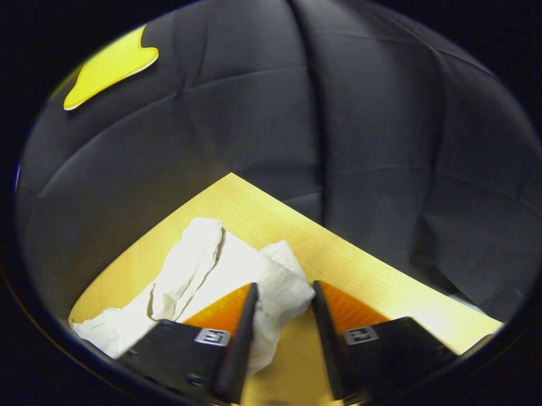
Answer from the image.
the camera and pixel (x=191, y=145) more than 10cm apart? Yes
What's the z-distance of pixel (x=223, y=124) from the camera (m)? 0.301m
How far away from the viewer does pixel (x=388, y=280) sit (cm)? 12.2cm
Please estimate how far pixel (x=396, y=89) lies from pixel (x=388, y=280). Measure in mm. 356mm
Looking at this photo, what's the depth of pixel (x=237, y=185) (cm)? 32.0cm
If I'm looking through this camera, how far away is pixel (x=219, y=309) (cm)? 8.9cm
